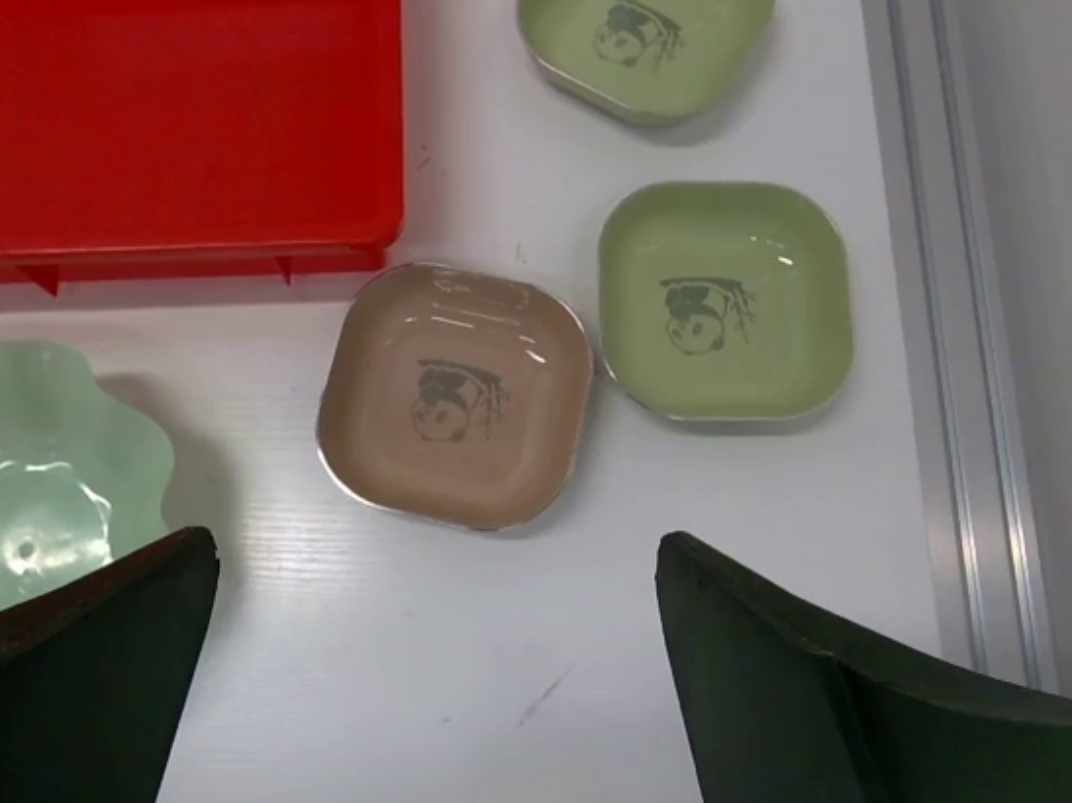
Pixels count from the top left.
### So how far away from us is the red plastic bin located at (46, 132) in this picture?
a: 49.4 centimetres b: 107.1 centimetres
a

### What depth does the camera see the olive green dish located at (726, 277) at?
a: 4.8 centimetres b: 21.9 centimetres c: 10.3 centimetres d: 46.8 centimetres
d

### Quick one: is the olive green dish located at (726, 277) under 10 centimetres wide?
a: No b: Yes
a

